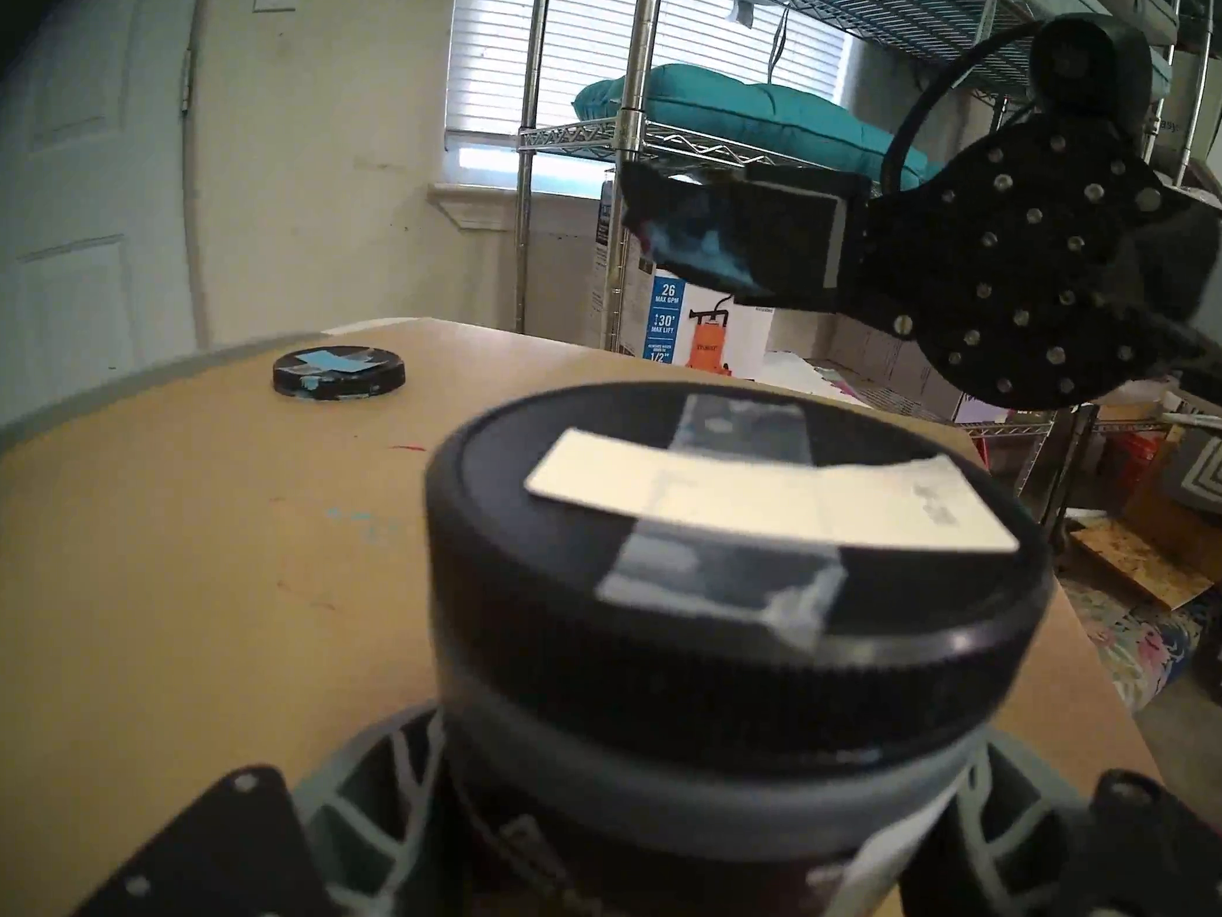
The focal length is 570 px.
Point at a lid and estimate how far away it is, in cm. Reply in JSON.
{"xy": [315, 373], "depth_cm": 27.7}
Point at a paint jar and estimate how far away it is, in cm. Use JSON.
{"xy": [709, 723], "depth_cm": 4.5}
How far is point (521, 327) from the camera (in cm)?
102.5
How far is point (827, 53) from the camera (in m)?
1.11
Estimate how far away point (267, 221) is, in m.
0.77
